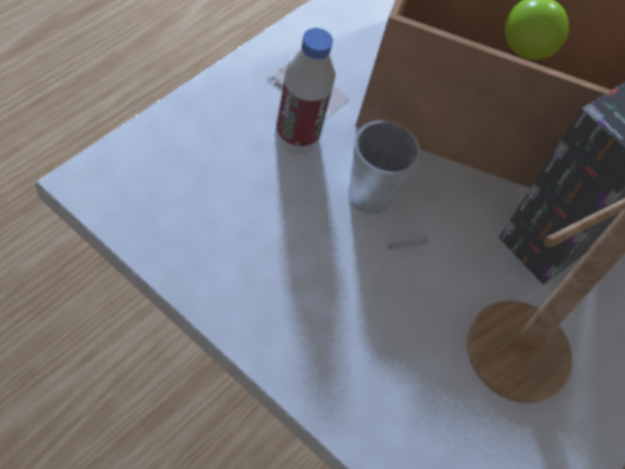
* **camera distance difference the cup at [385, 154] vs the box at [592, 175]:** 5.4 inches
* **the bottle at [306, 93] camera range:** 32.8 inches
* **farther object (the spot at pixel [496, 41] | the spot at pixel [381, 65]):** the spot at pixel [496, 41]
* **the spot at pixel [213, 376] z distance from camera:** 64.3 inches
